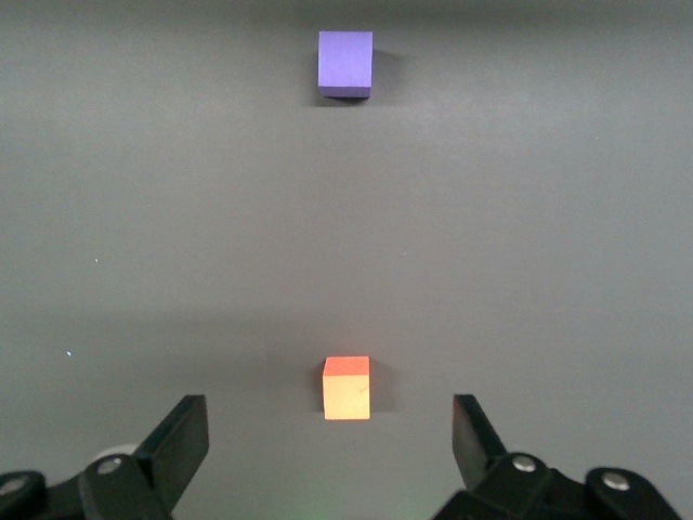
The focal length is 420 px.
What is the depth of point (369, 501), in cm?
64.0
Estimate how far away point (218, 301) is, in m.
0.59
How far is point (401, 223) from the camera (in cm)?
56.5
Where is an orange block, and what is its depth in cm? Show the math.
Location: (347, 388)
Opposite edges: (346, 356), (346, 419)
Size in the image = 419 − 356 = 63 px
Physical size ≈ 8.3 cm
Depth = focal length × physical size ÷ size in the image = 420 × 8.3 ÷ 63 = 55.3 cm
